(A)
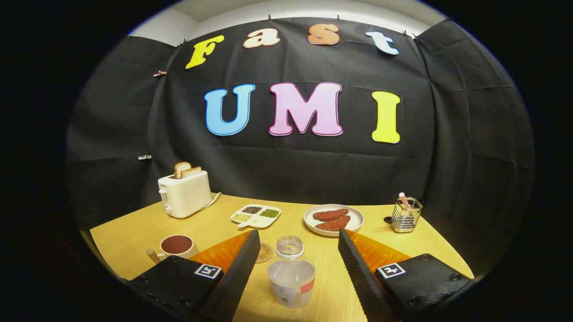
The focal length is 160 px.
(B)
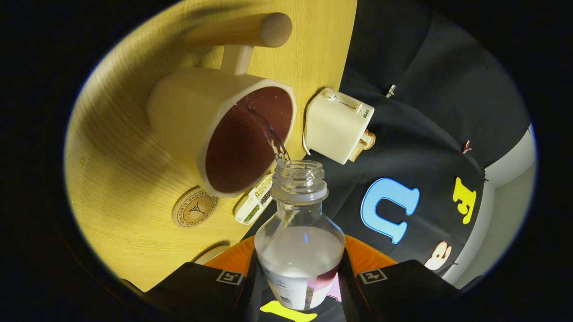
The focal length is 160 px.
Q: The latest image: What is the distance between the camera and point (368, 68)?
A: around 0.771 m
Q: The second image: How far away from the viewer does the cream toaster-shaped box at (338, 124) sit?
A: around 0.357 m
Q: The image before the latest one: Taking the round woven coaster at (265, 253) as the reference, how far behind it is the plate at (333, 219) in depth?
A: around 0.172 m
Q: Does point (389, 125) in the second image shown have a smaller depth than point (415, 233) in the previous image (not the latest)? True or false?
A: false
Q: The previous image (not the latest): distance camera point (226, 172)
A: around 0.816 m
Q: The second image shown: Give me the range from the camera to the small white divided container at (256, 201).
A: around 0.353 m
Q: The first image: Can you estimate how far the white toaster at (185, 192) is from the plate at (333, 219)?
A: around 0.523 m
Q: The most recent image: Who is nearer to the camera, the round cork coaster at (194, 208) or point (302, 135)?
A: the round cork coaster at (194, 208)
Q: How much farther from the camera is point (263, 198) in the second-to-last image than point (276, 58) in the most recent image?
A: 0.613 m
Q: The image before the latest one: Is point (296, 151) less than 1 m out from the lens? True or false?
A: true
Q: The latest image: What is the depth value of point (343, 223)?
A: around 0.594 m
